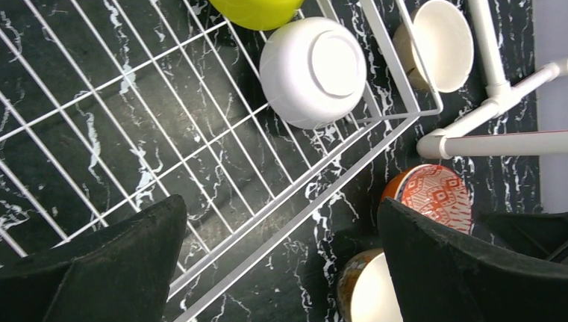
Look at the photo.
viewer distance to pixel [145, 40]:
31cm
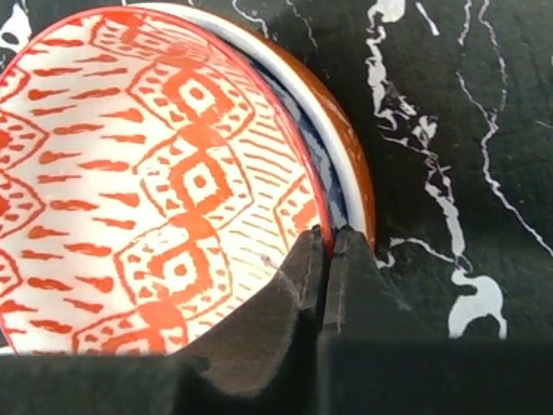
viewer distance to pixel [291, 276]:
11cm
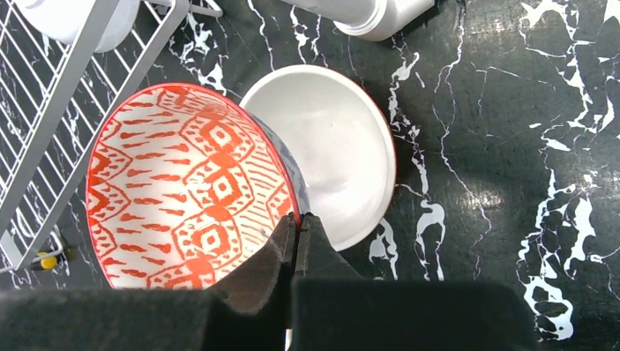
viewer distance to pixel [528, 299]:
24cm
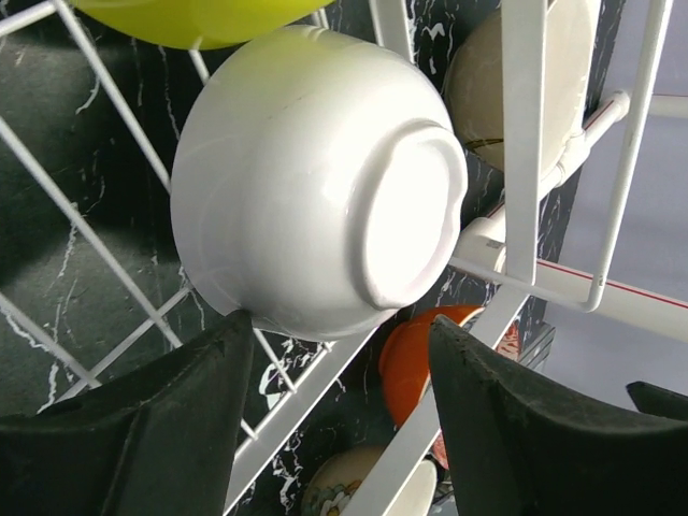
viewer distance to pixel [358, 169]:
12cm
